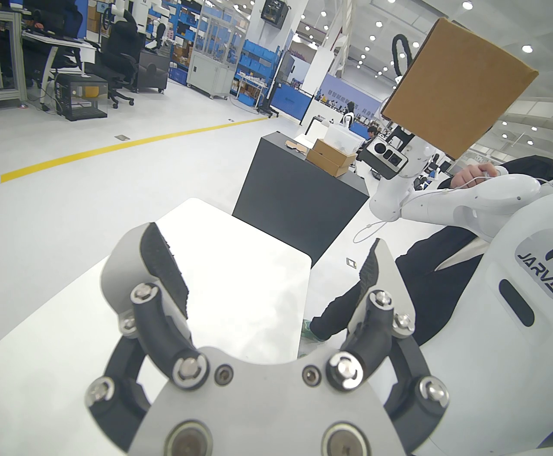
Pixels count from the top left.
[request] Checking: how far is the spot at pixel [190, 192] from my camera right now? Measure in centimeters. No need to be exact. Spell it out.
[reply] two hundred two centimetres
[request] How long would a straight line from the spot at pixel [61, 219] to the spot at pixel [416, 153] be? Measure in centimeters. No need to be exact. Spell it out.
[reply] one hundred eighty-three centimetres
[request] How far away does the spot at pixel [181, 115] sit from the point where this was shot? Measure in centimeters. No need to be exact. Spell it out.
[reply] three hundred forty-seven centimetres
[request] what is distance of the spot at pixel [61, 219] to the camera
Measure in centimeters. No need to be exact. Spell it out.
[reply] one hundred twenty-five centimetres
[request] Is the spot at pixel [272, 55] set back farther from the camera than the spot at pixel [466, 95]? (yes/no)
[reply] yes
